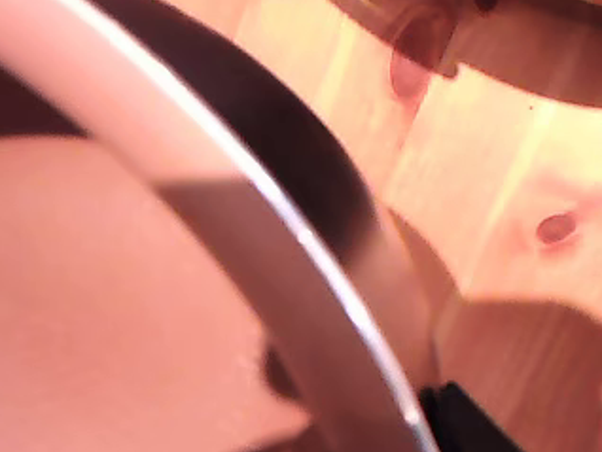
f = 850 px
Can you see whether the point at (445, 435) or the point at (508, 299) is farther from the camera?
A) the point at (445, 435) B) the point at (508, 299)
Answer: B) the point at (508, 299)
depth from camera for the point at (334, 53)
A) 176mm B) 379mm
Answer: B) 379mm
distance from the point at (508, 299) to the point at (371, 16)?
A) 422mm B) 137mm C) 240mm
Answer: B) 137mm
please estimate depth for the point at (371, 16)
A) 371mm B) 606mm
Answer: A) 371mm
